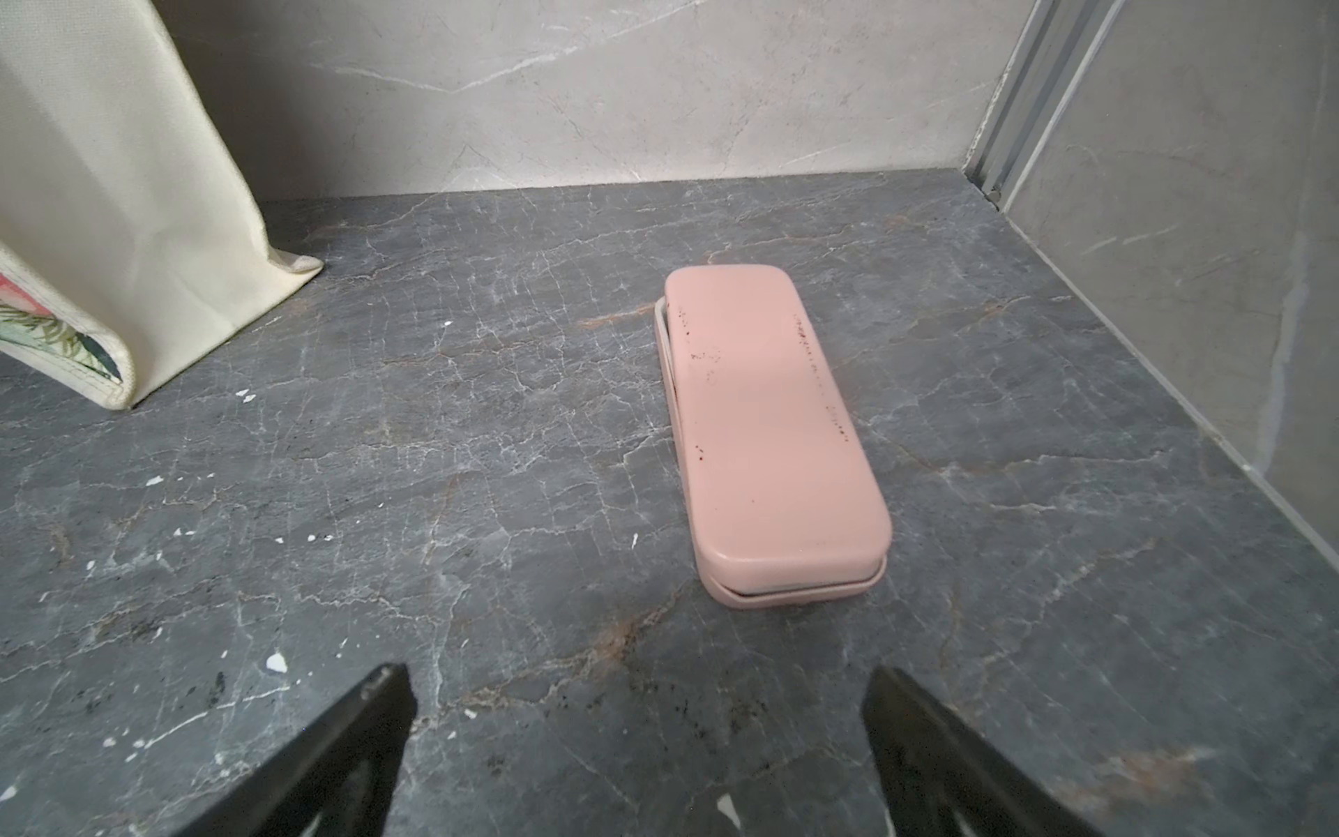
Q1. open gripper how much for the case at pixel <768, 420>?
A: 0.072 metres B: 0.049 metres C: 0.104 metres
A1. A

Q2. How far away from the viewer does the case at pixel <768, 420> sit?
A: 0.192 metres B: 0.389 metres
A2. A

